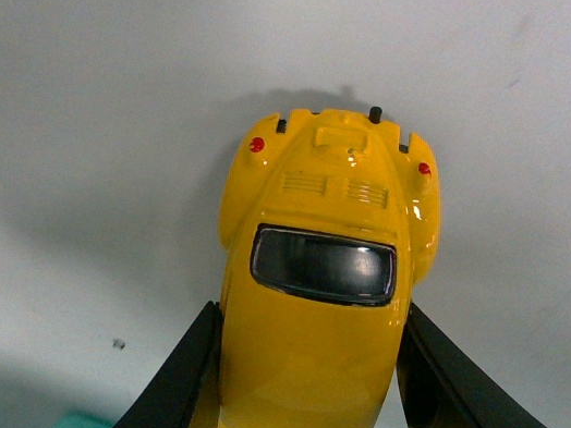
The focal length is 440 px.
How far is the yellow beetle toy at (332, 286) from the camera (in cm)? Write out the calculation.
Real span ≈ 3.4 cm
Edges: (224, 273), (410, 297)
Span in pixels = √((410 - 224)² + (297 - 273)²) = 188 px
Distance = focal length × real span / span in pixels = 440 × 3.4 / 188 = 8.0 cm
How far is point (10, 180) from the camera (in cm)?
12.8
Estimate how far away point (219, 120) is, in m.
0.107
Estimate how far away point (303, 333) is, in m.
0.076
